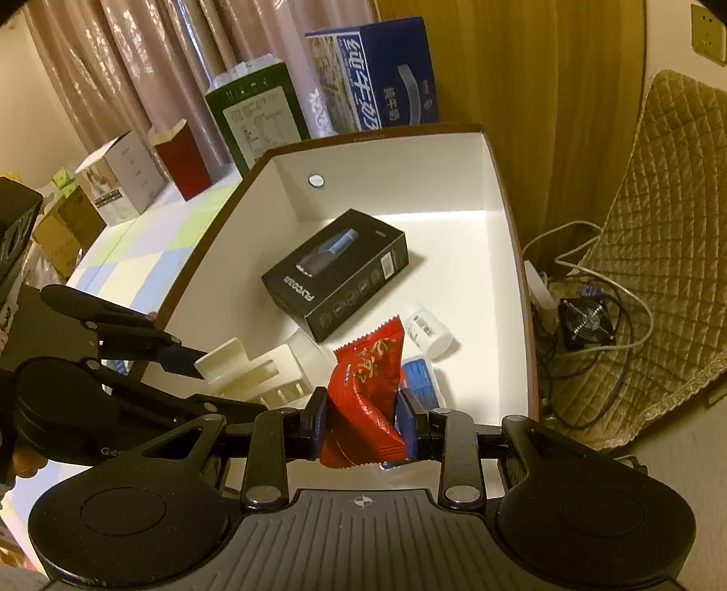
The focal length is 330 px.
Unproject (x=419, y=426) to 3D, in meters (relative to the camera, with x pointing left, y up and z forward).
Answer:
(-0.017, -0.034, 0.098)

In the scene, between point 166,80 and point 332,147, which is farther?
point 166,80

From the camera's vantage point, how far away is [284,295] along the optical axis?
29.7 centimetres

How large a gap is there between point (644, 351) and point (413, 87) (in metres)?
0.541

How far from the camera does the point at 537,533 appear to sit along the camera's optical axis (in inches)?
1.70

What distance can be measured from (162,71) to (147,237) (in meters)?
1.140

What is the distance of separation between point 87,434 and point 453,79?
622mm

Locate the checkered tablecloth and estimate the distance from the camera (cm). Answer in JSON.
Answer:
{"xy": [136, 255], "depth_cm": 51.7}

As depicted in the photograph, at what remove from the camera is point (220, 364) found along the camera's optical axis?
7.69 inches

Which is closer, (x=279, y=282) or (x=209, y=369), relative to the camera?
(x=209, y=369)

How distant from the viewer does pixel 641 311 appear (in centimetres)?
43.8

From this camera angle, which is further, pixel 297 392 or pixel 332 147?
pixel 332 147

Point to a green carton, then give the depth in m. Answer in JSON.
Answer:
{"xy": [259, 118], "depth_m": 0.412}

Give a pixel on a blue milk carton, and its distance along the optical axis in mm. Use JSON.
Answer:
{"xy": [377, 73], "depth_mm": 334}

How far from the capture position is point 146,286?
0.447 m

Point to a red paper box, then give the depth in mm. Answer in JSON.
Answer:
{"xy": [180, 164], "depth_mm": 529}

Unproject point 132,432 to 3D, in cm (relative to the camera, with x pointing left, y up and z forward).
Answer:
(8.5, -4.3, 9.9)

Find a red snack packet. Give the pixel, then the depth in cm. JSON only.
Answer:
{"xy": [368, 391], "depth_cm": 12.7}

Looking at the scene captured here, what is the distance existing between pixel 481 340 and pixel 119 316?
0.268m

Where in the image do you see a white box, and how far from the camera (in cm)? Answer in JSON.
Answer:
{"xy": [118, 177], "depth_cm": 54.1}

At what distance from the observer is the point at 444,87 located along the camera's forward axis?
1.538 ft

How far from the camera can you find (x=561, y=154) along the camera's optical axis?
529mm

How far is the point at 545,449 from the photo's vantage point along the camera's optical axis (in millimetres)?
73
